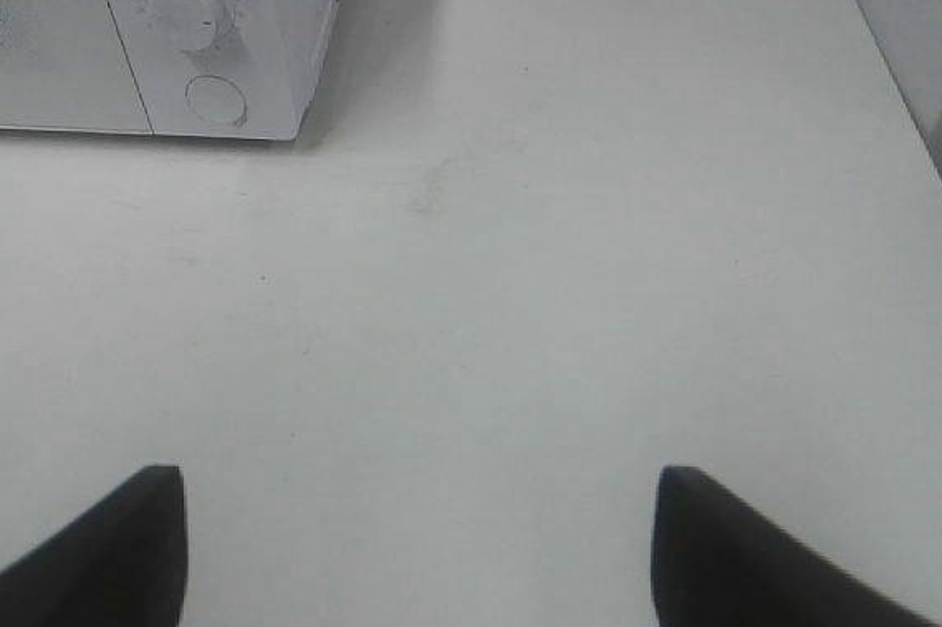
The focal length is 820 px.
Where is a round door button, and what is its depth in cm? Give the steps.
Pixel: (214, 98)
Edge pixels: (185, 96), (246, 102)
Span in the image = sqrt((246 - 185)**2 + (102 - 96)**2) = 61 px
Real span ~ 3.6 cm
Depth = focal length * real span / span in the image = 820 * 3.6 / 61 = 48.4 cm
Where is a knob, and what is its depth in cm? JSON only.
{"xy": [187, 9], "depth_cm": 43.3}
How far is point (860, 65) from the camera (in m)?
0.580
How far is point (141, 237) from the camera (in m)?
0.487
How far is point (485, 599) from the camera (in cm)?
34.8
